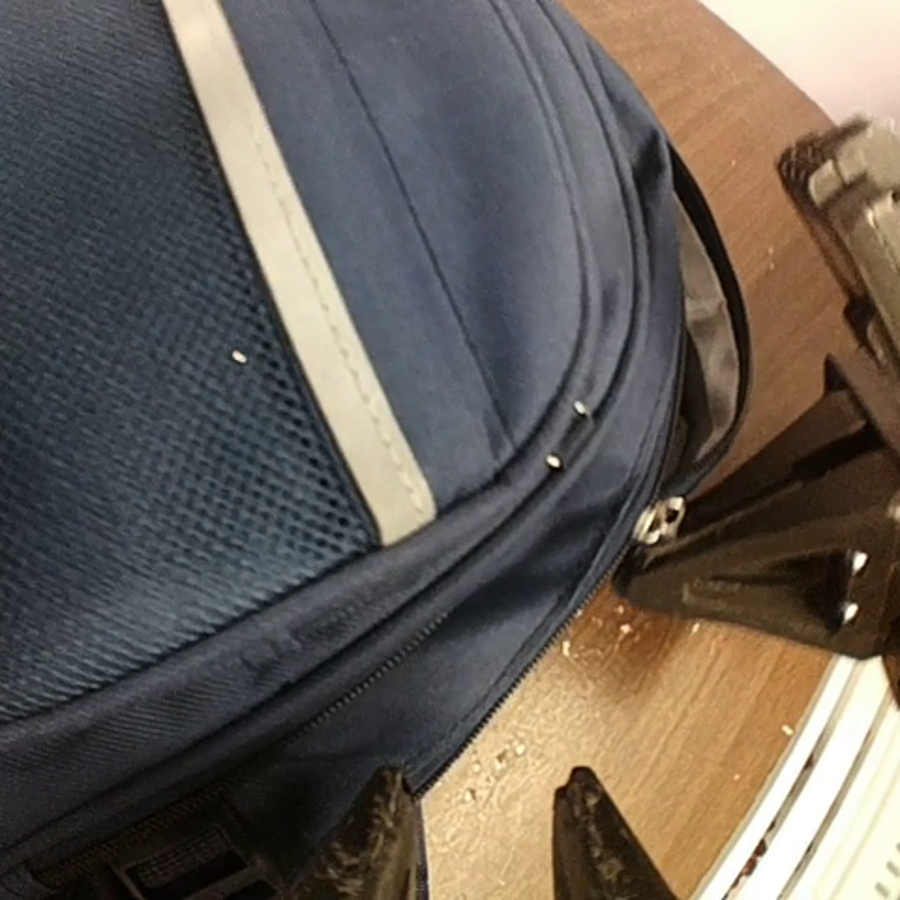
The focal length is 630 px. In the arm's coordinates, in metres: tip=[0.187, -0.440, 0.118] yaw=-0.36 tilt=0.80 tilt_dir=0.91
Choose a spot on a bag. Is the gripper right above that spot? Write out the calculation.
Bag: pixel (300, 332)
Going straight down, the gripper lands at: (428, 763)
Gap right in the picture ≈ -0.034 m
Gap up in the picture ≈ 0.067 m
Picture right, in the arm's axes = (cos(yaw), sin(yaw)) = (cos(-0.36), sin(-0.36)) = (0.936, -0.352)
Picture up, in the arm's axes = (-sin(yaw), cos(yaw)) = (0.352, 0.936)
Move = gap right · picture right + gap up · picture up = -0.034 · (0.936, -0.352) + 0.067 · (0.352, 0.936) = (-0.008, 0.075) m
Goal = tip + move = (0.187, -0.440) + (-0.008, 0.075) = (0.179, -0.365) m
Length of the move = √((-0.008)² + 0.075²) = 0.075 m
Lined up (within 0.02 m)? 0.075 ≥ 0.02, so no
